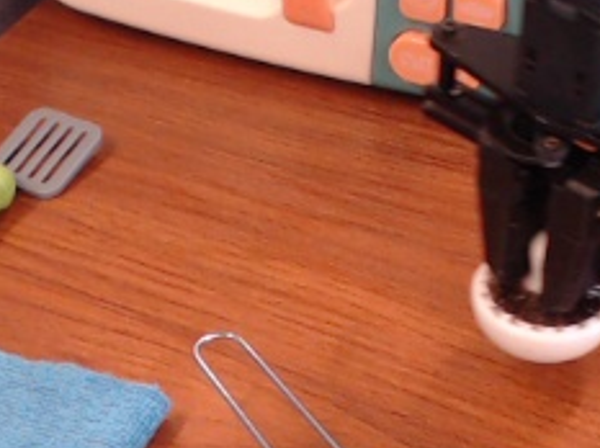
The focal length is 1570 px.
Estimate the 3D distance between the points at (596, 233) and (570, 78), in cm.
4.4
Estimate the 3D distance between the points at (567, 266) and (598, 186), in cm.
2.9
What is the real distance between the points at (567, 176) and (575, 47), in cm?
4.5
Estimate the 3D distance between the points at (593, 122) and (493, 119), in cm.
3.9
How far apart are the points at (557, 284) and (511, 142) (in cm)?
4.3
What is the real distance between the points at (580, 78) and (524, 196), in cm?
5.4
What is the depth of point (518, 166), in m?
0.441
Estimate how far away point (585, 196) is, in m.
0.424
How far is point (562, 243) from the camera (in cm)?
43.9
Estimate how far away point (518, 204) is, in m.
0.454
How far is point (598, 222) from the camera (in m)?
0.427
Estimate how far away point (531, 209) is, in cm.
46.2
